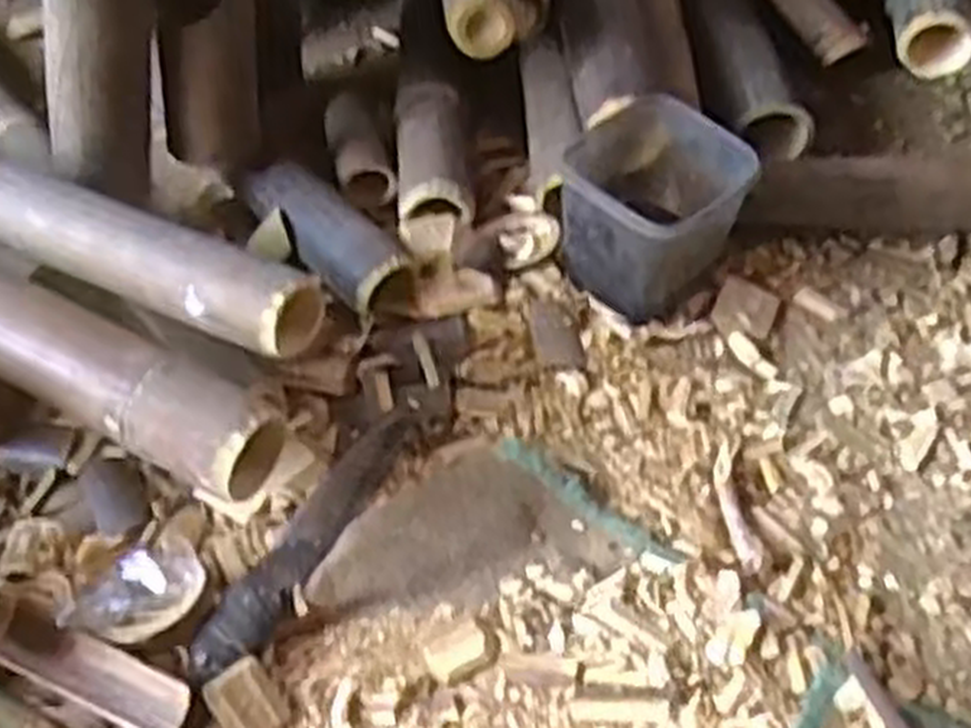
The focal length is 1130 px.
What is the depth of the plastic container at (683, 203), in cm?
84.7
